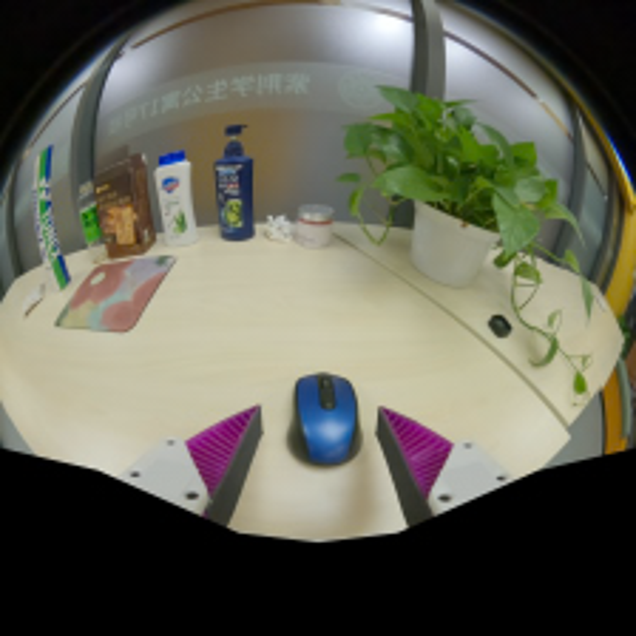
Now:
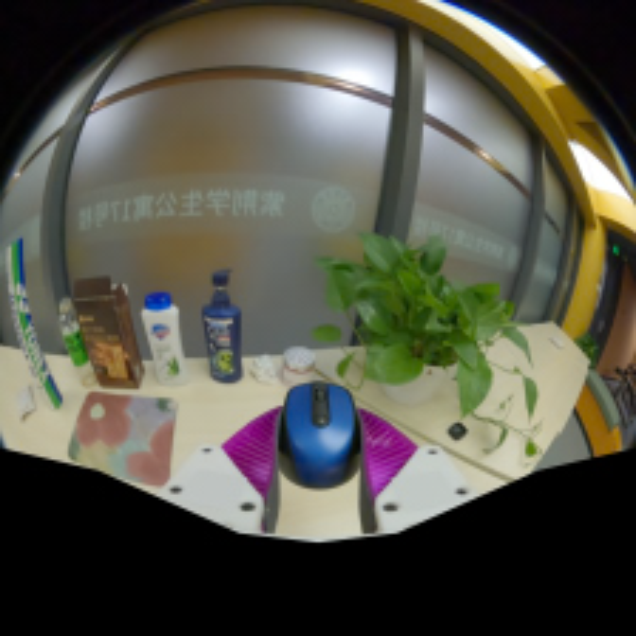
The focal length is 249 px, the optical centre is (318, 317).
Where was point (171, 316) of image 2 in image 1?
[182, 169]
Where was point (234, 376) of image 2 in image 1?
[243, 231]
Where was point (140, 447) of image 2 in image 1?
[123, 298]
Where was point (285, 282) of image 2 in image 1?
[312, 154]
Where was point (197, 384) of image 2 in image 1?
[203, 244]
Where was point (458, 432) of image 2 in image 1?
[501, 327]
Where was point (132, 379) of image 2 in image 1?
[139, 242]
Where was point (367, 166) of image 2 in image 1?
[394, 59]
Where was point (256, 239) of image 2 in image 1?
[281, 113]
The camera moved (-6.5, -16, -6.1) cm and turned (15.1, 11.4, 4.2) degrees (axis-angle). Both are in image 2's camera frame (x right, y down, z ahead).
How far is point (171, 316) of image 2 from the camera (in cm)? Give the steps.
Match in image 1: (182, 169)
Lens distortion: too large to triangulate
Depth by eye ≈ 40.3 cm
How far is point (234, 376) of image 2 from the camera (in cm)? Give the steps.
Match in image 1: (243, 231)
Lens distortion: too large to triangulate
Depth by eye ≈ 50.3 cm
